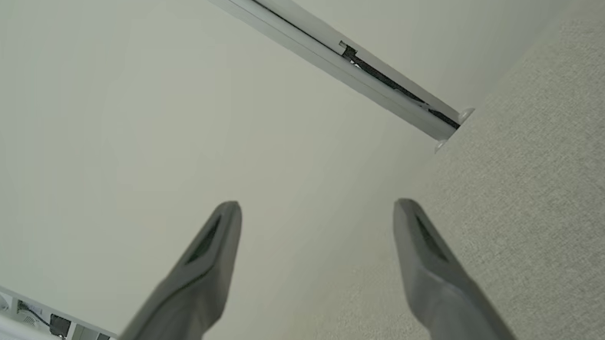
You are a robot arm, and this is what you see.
Operator: Are the camera and the spot at pixel [360, 260] less than 0.95 m apart?
Robot: yes
Operator: Estimate the distance from the camera to the spot at pixel [16, 146]. In meters, please. Answer in a sentence.
Robot: Looking through the camera, the spot at pixel [16, 146] is about 0.810 m away.
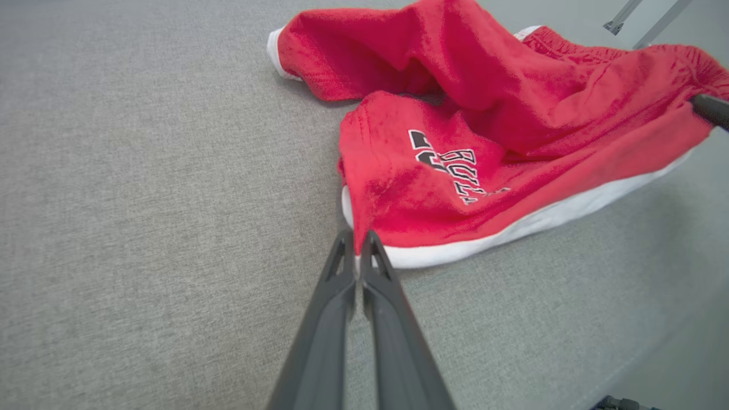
Operator: Are the camera and the spot at pixel [275, 253] less than 0.37 m apart?
Robot: yes
Operator: Estimate the distance from the camera to the spot at pixel [307, 108]. In meters, please. Answer in a sentence.
Robot: Looking through the camera, the spot at pixel [307, 108] is about 0.210 m away.
